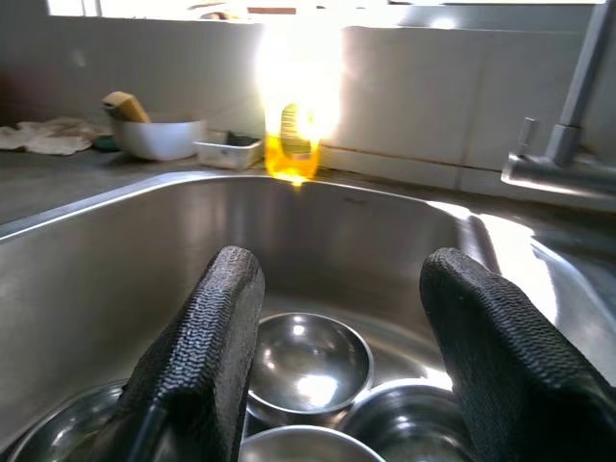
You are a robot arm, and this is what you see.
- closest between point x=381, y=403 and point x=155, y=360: point x=155, y=360
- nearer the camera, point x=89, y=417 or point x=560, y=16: point x=89, y=417
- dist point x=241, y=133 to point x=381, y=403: 43.3 cm
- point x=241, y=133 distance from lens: 61.1 cm
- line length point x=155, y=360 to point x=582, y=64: 40.4 cm
